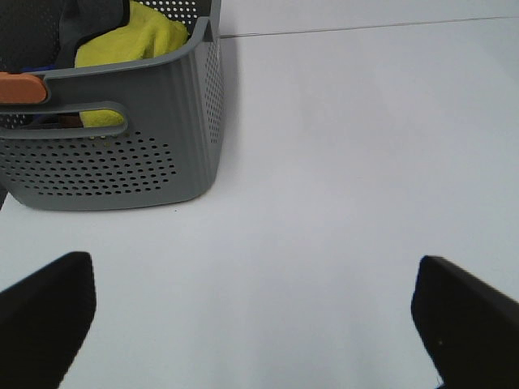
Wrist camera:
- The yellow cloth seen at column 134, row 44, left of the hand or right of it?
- Left
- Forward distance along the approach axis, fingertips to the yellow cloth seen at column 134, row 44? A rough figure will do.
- 0.37 metres
